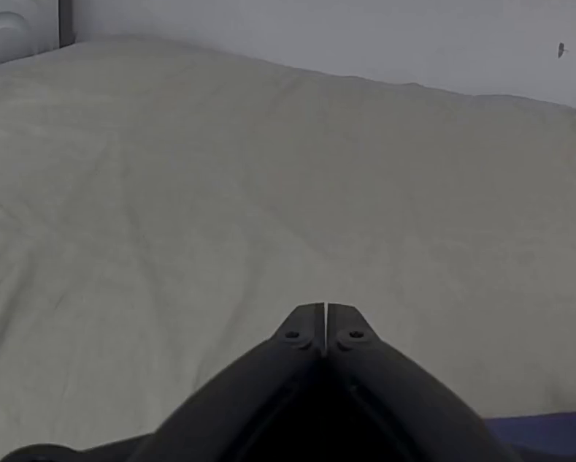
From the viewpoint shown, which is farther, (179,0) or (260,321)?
(179,0)

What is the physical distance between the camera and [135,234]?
1.330ft

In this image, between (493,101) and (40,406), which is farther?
(493,101)

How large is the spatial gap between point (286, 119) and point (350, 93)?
0.26 meters

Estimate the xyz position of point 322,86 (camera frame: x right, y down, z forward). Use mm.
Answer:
(77, -328, 904)

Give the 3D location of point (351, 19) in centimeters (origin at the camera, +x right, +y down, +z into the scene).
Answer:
(17.3, -58.1, 102.9)

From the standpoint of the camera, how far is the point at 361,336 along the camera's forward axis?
10.1cm

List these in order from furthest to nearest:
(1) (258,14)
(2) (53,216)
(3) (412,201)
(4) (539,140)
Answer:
(1) (258,14) → (4) (539,140) → (3) (412,201) → (2) (53,216)

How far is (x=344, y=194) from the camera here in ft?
1.66

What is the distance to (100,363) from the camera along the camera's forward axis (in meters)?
0.28

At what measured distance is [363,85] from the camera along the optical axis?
960 millimetres

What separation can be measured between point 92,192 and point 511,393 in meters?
0.46

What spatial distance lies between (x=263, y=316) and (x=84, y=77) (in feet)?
2.25

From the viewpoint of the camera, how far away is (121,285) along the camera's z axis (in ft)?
1.14

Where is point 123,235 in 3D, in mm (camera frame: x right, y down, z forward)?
(-164, 10, 400)

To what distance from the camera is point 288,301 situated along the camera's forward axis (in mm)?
359

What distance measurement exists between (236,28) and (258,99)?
1.599ft

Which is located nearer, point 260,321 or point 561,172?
point 260,321

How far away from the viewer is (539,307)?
0.36 m

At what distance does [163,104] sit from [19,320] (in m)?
0.49

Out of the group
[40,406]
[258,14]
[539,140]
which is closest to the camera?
[40,406]

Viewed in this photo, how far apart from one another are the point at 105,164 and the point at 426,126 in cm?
56.8

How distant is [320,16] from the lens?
1.04 meters
